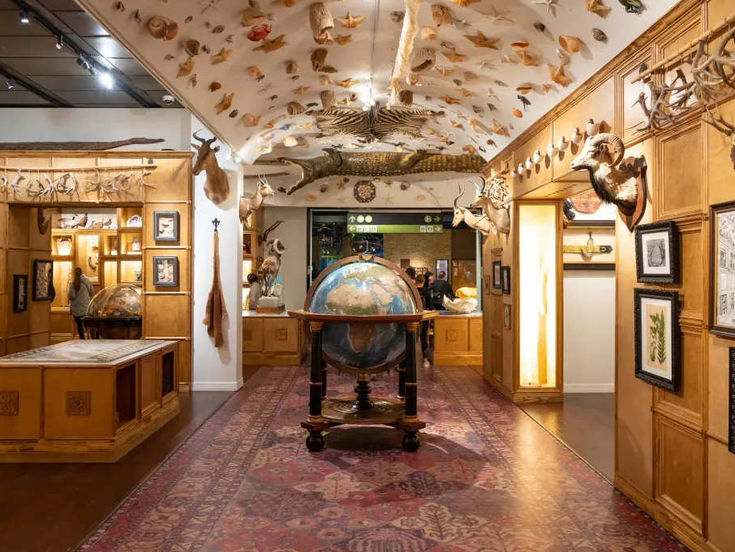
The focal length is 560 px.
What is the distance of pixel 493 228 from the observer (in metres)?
9.32

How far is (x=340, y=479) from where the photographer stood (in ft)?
16.4

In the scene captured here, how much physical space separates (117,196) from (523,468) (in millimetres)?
7033

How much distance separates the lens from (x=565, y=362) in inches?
332

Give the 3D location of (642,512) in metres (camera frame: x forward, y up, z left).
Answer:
(4.33, -1.79, -2.08)

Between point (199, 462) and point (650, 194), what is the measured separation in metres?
4.60

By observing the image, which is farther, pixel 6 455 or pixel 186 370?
pixel 186 370

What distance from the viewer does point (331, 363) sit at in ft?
20.5

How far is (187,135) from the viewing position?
954cm

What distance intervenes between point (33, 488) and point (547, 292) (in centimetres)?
665

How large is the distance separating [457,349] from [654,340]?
7157mm

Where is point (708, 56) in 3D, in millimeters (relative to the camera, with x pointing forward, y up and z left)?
(3436, 1324, -2050)

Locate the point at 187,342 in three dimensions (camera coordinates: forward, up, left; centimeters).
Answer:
(882, -105, 284)

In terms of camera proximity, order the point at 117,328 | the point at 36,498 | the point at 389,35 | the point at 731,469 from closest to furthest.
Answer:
the point at 731,469, the point at 36,498, the point at 389,35, the point at 117,328

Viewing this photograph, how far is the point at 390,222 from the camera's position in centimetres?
1420

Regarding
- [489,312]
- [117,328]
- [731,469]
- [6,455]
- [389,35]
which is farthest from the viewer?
[489,312]

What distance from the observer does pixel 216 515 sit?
4.19 m

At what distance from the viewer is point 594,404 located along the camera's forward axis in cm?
782

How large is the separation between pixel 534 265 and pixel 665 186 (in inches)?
163

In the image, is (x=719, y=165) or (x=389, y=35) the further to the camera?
(x=389, y=35)

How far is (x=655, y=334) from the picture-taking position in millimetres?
4212

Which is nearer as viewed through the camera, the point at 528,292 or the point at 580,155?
the point at 580,155

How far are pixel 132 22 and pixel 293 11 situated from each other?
1.73m
